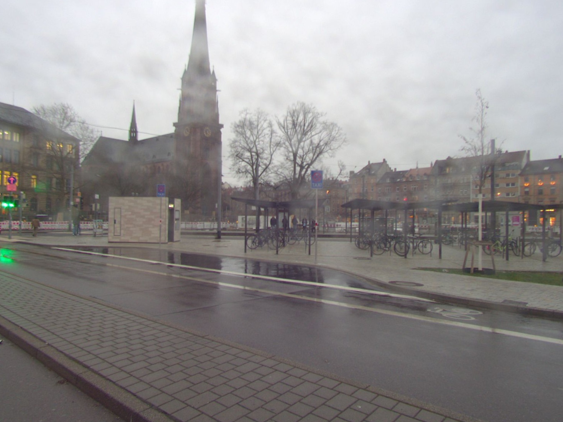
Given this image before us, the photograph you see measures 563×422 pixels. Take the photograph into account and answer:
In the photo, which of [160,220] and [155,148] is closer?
[155,148]

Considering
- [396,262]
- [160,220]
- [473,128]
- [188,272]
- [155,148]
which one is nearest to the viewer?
[188,272]

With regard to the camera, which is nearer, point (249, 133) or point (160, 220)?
point (160, 220)

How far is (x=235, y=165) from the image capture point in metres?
65.9

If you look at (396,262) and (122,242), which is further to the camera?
(122,242)

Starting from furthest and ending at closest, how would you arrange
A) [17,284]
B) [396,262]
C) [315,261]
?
[396,262], [315,261], [17,284]

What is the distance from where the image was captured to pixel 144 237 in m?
23.0

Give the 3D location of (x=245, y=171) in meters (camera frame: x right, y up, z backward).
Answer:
(-6.05, 6.38, -63.20)

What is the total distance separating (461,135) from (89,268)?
12682mm

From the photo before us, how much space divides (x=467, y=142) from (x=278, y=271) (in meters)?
10.8

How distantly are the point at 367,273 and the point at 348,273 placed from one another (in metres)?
0.55

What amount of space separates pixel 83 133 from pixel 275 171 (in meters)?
34.9

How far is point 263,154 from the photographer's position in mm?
63382

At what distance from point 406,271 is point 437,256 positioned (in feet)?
23.7

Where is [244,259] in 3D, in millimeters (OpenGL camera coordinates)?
(-1477, -1831, -14937)

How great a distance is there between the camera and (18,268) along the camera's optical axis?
36.9 feet

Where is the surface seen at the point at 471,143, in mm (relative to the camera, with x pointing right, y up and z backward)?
(6362, 2217, -13059)

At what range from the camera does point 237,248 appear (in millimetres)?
20997

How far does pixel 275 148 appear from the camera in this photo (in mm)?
68358

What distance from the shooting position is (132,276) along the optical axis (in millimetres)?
22898

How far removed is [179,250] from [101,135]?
186ft

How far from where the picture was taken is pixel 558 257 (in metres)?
18.6

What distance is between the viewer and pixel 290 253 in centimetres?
1850
